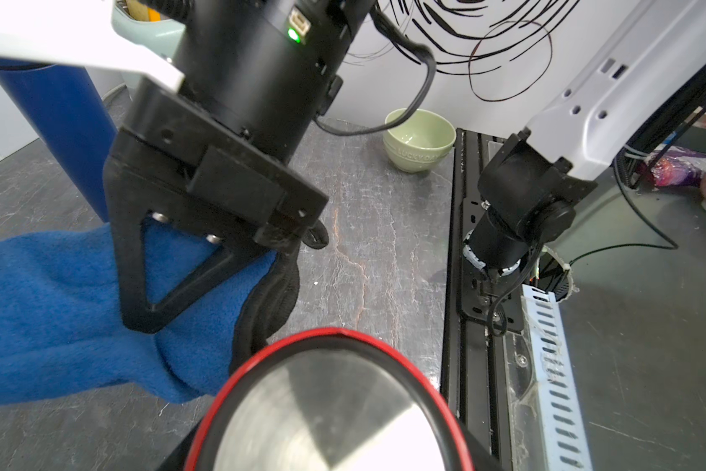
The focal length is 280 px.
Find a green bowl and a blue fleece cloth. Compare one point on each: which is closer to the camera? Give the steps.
Green bowl: pixel (425, 128), depth ≈ 49.5 cm
Blue fleece cloth: pixel (28, 336), depth ≈ 10.5 cm
Compare the depths: 10.5 < 49.5
Answer: blue fleece cloth
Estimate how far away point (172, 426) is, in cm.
25.4
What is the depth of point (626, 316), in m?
0.34
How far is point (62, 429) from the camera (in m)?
0.25
